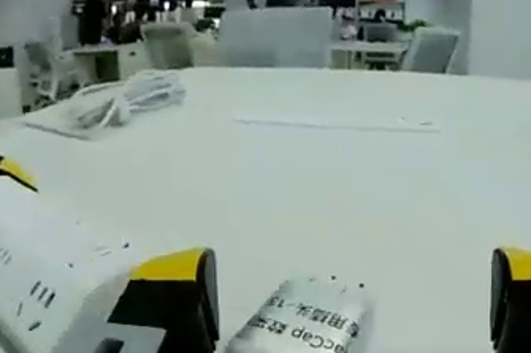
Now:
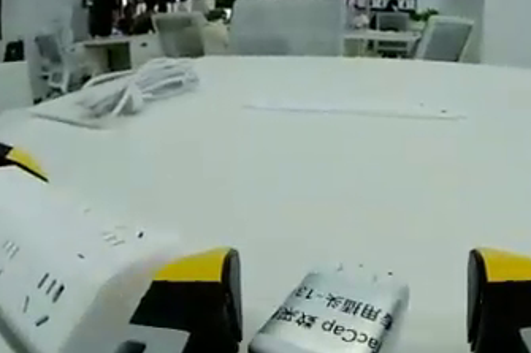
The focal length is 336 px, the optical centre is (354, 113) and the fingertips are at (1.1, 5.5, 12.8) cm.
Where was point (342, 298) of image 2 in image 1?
[312, 307]
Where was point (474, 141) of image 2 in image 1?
[456, 154]
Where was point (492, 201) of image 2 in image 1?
[472, 213]
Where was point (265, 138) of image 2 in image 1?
[249, 151]
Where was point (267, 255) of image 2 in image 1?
[245, 265]
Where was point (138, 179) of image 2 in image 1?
[125, 190]
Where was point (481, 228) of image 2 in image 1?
[467, 236]
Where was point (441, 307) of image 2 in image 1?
[407, 318]
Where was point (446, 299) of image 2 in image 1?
[412, 311]
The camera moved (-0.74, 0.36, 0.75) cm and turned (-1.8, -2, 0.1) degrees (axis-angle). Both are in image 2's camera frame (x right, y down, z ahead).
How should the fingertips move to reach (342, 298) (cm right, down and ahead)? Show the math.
Same point in image 1: (312, 307)
Lens distortion: too large to triangulate
Depth ≈ 9.1 cm
Right of the camera ≈ -0.4 cm
Down from the camera ≈ 5.6 cm
From the fingertips = (right, down, depth) − fingertips = (-0.4, 5.6, 9.1) − (1.1, 5.5, 12.8) = (-1.5, 0.1, -3.7) cm
If I closed now, would that point be between the fingertips? maybe
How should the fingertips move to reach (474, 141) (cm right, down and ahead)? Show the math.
Same point in image 1: (456, 154)
Lens distortion: small
With the camera's turn undone = (456, 154) rotated by (1.8, 2, -0.1) degrees = (469, 144)
Shift in x = 469 − 474 = -5 px, too small to triangulate
Depth ≈ 35.5 cm
Right of the camera ≈ 13.3 cm
Down from the camera ≈ 3.2 cm
From the fingertips = (right, down, depth) − fingertips = (13.3, 3.2, 35.5) − (1.1, 5.5, 12.8) = (12.2, -2.3, 22.7) cm
If I closed now, would that point be between the fingertips? no
